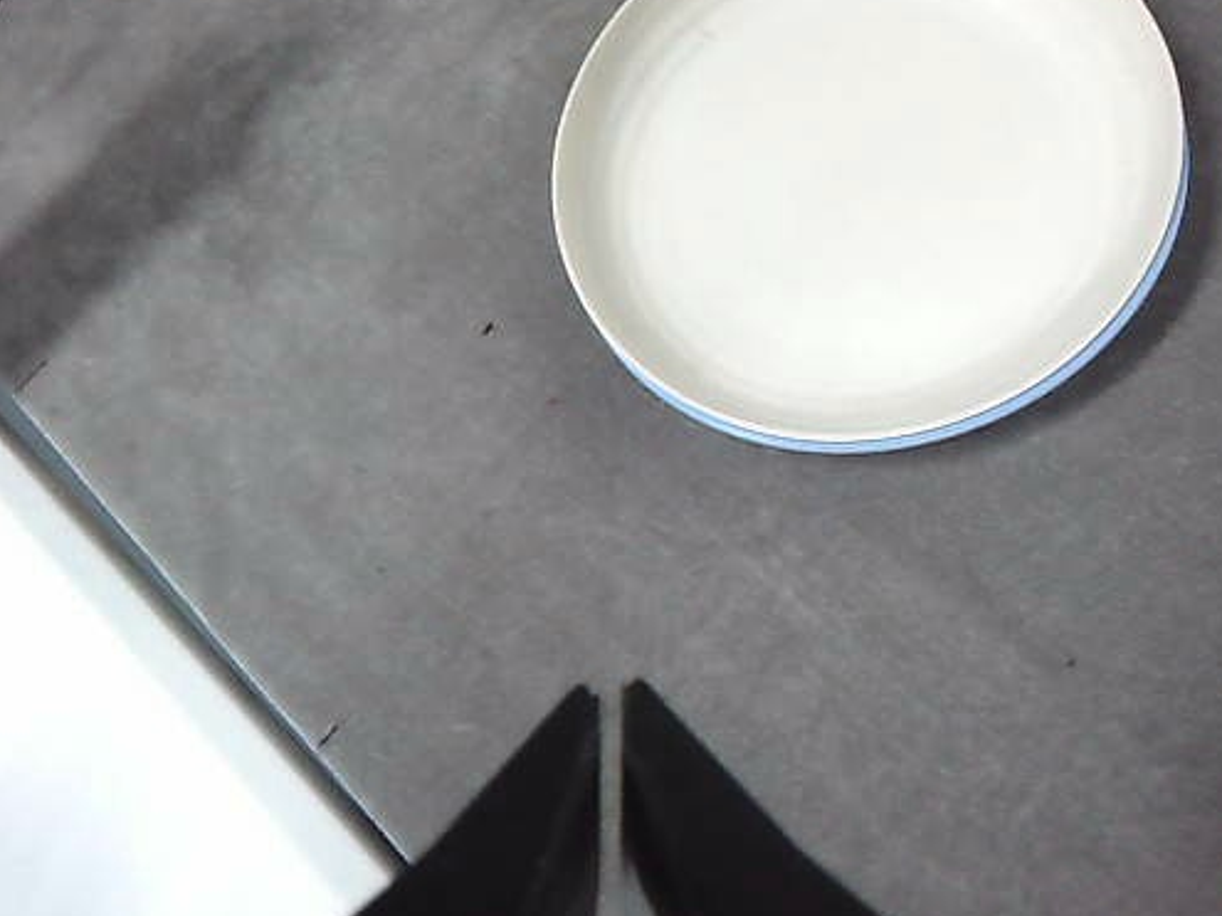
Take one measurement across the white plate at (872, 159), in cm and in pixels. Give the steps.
True size ≈ 20.0 cm
Edges: (566, 268), (1171, 67)
Size in pixels = √((1171 - 566)² + (268 - 67)²) = 638 px
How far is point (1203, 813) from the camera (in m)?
0.300
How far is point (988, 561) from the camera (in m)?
0.338
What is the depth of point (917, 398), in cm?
35.1
